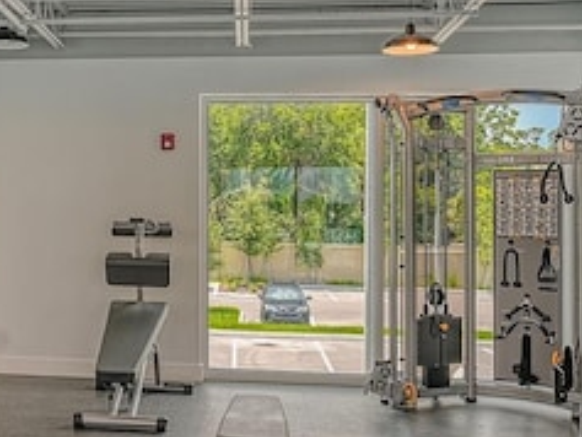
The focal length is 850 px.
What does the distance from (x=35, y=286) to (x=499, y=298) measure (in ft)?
12.8

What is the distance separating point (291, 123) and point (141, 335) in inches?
102

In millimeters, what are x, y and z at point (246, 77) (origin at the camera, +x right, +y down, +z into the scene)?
(-407, -1247, 7593)

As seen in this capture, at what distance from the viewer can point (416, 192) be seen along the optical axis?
6.98m

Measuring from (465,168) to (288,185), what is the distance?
1593mm

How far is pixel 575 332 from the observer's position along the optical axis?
6.68 metres

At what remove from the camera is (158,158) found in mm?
7502

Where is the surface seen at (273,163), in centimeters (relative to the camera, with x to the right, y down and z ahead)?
(-18, -50, 787)

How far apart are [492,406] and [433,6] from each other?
323cm

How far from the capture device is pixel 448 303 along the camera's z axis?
23.5 ft

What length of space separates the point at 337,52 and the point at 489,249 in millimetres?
2094

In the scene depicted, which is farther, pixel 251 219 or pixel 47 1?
pixel 251 219

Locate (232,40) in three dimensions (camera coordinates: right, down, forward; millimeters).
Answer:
(-535, -1575, 7582)

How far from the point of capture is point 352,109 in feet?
25.8

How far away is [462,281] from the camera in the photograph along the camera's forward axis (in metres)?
7.24

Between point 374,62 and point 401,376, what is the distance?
2696 millimetres

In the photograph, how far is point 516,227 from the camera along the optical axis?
722cm

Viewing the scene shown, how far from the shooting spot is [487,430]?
631cm

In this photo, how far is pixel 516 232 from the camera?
722cm
